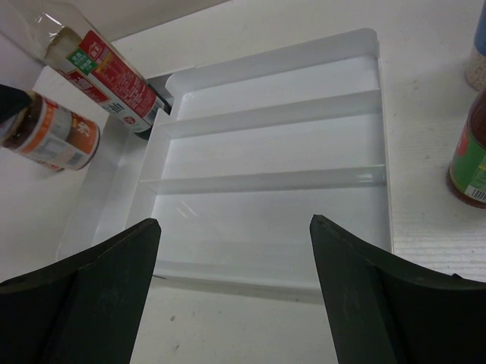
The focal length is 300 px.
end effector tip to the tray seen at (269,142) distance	20 cm.
